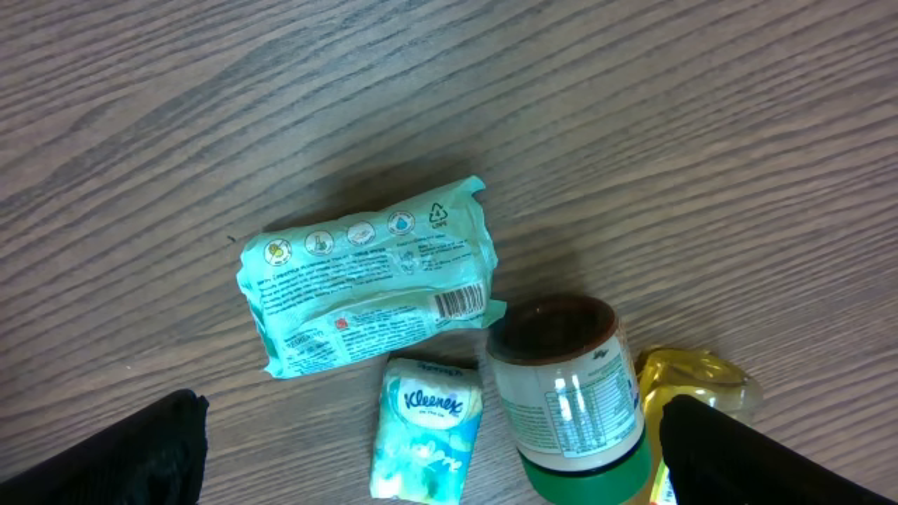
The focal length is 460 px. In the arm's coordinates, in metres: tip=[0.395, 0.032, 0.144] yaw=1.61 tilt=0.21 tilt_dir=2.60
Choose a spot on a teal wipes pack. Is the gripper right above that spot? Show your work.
Teal wipes pack: pixel (368, 296)
Where the gripper would land: (415, 256)
Offset right in the picture ≈ -0.024 m
Offset up in the picture ≈ -0.019 m
Picture right, in the arm's axes = (cos(yaw), sin(yaw)) = (cos(1.61), sin(1.61)) = (-0.039, 0.999)
Picture up, in the arm's axes = (-sin(yaw), cos(yaw)) = (-0.999, -0.039)
Move = offset right * picture right + offset up * picture up = -0.024 * (-0.039, 0.999) + (-0.019) * (-0.999, -0.039) = (0.020, -0.023) m
Target = tip + move = (0.395, 0.032) + (0.020, -0.023) = (0.415, 0.009) m
Length of the move = sqrt(0.020^2 + (-0.023)^2) = 0.030 m
Lined up (within 0.02 m)? 0.030 >= 0.02, so no
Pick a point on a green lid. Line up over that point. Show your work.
Green lid: pixel (590, 484)
Where the gripper would land: (415, 256)
Offset right in the picture ≈ 0.076 m
Offset up in the picture ≈ -0.098 m
Picture right, in the arm's axes = (cos(yaw), sin(yaw)) = (cos(1.61), sin(1.61)) = (-0.039, 0.999)
Picture up, in the arm's axes = (-sin(yaw), cos(yaw)) = (-0.999, -0.039)
Move = offset right * picture right + offset up * picture up = 0.076 * (-0.039, 0.999) + (-0.098) * (-0.999, -0.039) = (0.095, 0.080) m
Target = tip + move = (0.395, 0.032) + (0.095, 0.080) = (0.490, 0.112) m
Length of the move = sqrt(0.095^2 + 0.080^2) = 0.124 m
Lined up before moving (within 0.02 m)? 0.124 >= 0.02, so no
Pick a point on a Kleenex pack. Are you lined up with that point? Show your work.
Kleenex pack: pixel (428, 427)
Where the gripper would land: (415, 256)
Offset right in the picture ≈ 0.005 m
Offset up in the picture ≈ -0.089 m
Picture right, in the arm's axes = (cos(yaw), sin(yaw)) = (cos(1.61), sin(1.61)) = (-0.039, 0.999)
Picture up, in the arm's axes = (-sin(yaw), cos(yaw)) = (-0.999, -0.039)
Move = offset right * picture right + offset up * picture up = 0.005 * (-0.039, 0.999) + (-0.089) * (-0.999, -0.039) = (0.089, 0.008) m
Target = tip + move = (0.395, 0.032) + (0.089, 0.008) = (0.484, 0.040) m
Length of the move = sqrt(0.089^2 + 0.008^2) = 0.089 m
Lined up (within 0.02 m)? 0.089 >= 0.02, so no
